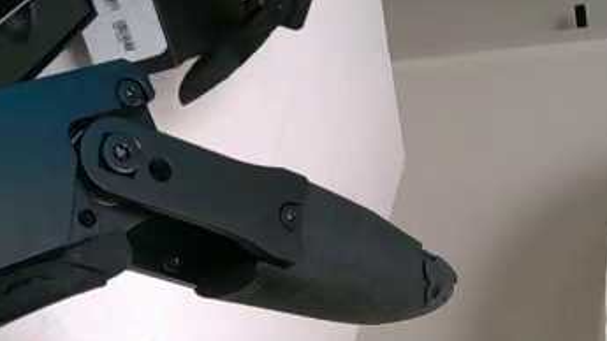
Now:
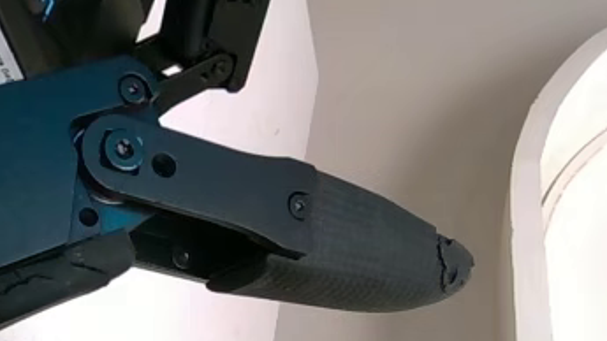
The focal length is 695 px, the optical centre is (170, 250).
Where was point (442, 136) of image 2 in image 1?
[540, 229]
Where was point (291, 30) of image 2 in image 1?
[377, 108]
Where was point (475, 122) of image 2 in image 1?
[577, 216]
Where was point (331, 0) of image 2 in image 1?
[430, 96]
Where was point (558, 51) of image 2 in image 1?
out of view
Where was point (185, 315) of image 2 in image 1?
out of view
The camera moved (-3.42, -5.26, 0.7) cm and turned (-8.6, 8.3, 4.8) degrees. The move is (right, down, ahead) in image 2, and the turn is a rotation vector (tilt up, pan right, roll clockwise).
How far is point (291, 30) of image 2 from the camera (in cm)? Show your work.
In image 1: (377, 108)
Lens distortion: small
Without the rotation = (377, 108) rotated by (8.6, -8.3, -4.8) degrees = (261, -12)
Parallax in y = -12 − 30 = -42 px
Pixels from centre = -12 − 250 = -262 px
Depth = (focal length × move down − pixels from centre × move ahead) ÷ parallax = (695 × (-5.26) − (-262) × 0.7) ÷ (-42) = (-3655.7 − (-183.4)) ÷ (-42) = -3472.3 ÷ (-42) = 82.7 cm
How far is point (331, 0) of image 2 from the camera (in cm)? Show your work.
In image 1: (430, 96)
Lens distortion: small
Without the rotation = (430, 96) rotated by (8.6, -8.3, -4.8) degrees = (312, -27)
Parallax in y = -27 − 0 = -27 px
Pixels from centre = -27 − 250 = -277 px
Depth = (focal length × move down − pixels from centre × move ahead) ÷ parallax = (695 × (-5.26) − (-277) × 0.7) ÷ (-27) = (-3655.7 − (-193.9)) ÷ (-27) = -3461.8 ÷ (-27) = 128.2 cm
